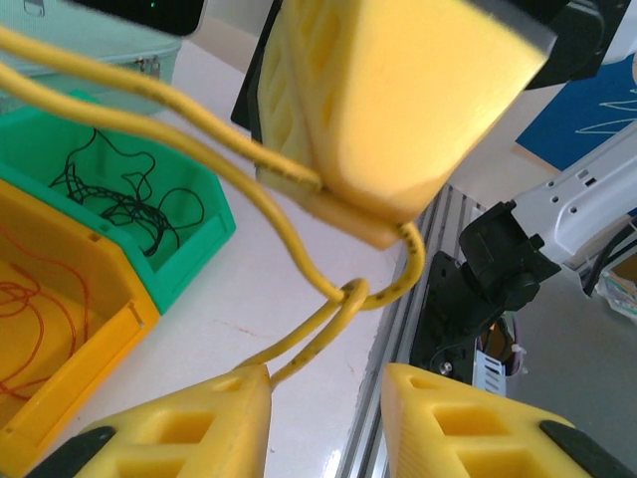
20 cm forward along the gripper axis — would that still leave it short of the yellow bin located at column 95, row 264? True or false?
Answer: False
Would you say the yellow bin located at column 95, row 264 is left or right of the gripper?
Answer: Left
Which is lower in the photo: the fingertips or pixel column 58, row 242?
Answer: The fingertips
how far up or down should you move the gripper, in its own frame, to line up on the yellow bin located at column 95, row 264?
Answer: Down by 5.6 cm
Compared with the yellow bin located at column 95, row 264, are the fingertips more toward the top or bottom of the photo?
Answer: Bottom
